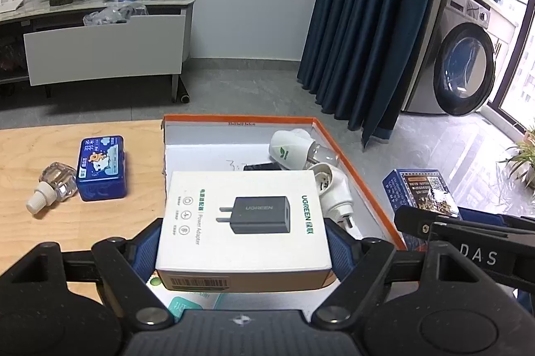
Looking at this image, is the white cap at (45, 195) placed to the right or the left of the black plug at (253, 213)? left
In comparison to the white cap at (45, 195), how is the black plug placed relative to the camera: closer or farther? closer
